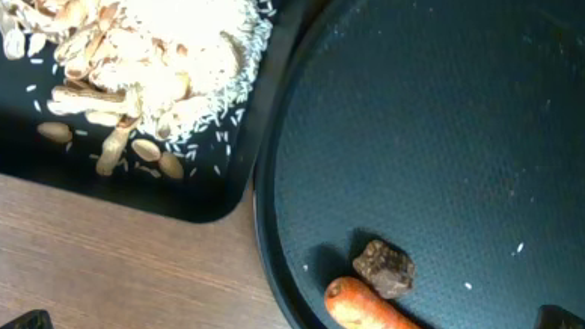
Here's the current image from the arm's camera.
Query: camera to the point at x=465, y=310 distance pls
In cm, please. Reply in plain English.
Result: From the lens, the point at x=465, y=310 is about 37.6 centimetres away.
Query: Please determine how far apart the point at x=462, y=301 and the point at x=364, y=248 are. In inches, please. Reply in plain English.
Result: Going straight from the point at x=462, y=301 to the point at x=364, y=248 covers 3.7 inches.
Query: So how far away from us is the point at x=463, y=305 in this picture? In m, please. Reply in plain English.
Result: The point at x=463, y=305 is at a depth of 0.375 metres.
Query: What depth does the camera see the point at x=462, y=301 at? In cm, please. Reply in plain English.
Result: The camera sees the point at x=462, y=301 at a depth of 37.4 centimetres.
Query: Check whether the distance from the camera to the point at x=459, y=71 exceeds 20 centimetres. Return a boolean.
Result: True
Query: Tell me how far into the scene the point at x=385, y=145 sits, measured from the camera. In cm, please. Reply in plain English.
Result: Looking through the camera, the point at x=385, y=145 is about 33.8 centimetres away.
